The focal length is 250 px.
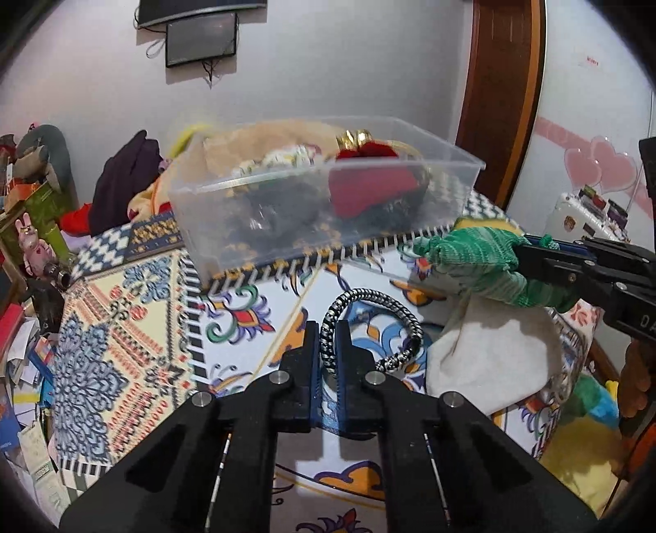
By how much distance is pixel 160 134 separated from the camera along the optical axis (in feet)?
3.533

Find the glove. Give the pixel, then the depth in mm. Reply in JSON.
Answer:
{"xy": [471, 258], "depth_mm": 107}

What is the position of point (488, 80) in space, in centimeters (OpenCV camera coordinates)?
(132.1, -152.6, 134.3)

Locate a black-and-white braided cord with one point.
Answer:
(369, 297)

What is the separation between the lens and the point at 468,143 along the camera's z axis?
5.979 feet

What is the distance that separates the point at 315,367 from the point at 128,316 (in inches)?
6.03

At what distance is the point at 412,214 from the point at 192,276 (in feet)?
0.608

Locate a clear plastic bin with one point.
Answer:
[458, 180]

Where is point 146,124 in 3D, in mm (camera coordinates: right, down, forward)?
(-1042, -804, 994)

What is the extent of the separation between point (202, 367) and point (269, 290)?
0.069m

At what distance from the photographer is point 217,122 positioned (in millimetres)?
1209

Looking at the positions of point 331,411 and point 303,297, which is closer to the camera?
point 331,411

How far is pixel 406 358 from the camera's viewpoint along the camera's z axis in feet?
0.407

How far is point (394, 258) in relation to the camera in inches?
7.76

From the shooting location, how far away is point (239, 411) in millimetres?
63

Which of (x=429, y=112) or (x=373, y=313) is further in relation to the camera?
(x=429, y=112)

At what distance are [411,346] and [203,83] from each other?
1.570m

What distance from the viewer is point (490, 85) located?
135.1 centimetres

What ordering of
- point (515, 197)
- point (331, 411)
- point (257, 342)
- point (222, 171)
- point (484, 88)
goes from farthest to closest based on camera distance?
point (484, 88) → point (515, 197) → point (222, 171) → point (257, 342) → point (331, 411)

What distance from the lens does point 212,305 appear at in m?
0.155

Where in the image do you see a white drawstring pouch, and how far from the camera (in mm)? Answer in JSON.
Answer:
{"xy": [492, 361], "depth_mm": 114}
